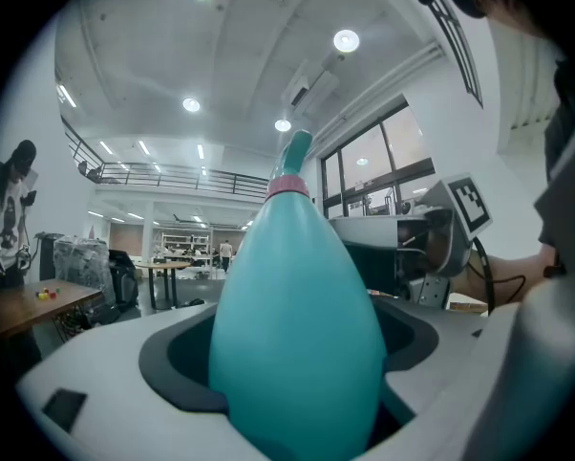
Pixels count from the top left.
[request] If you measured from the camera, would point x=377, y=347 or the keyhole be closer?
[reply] not found
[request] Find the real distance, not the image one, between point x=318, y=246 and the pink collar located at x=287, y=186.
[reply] about 2.1 inches
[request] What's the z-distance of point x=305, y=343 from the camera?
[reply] about 1.7 inches
